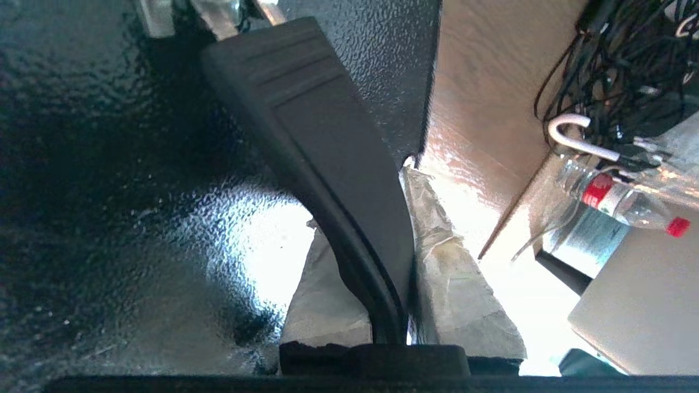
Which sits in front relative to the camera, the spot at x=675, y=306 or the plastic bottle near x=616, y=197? the plastic bottle near x=616, y=197
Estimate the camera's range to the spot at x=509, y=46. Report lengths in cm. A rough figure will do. 44 centimeters
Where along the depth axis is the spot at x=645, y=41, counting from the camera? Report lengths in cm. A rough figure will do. 53 centimeters
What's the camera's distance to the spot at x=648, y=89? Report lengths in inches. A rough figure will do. 22 inches
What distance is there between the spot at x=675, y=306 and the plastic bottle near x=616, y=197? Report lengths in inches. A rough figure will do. 12 inches
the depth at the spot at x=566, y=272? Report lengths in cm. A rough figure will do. 87 centimeters
